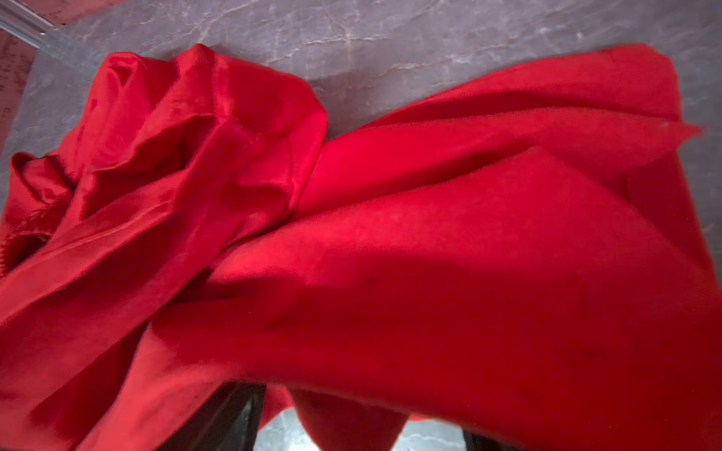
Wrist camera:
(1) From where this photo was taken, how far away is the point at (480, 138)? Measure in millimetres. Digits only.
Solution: 122
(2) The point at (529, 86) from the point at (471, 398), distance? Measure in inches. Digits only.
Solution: 5.5
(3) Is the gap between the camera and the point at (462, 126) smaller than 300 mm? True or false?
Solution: true
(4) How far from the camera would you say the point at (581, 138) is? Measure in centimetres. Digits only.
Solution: 11.1
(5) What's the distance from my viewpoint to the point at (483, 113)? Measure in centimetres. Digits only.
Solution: 13.8
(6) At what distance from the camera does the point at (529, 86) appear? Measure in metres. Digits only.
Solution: 0.131
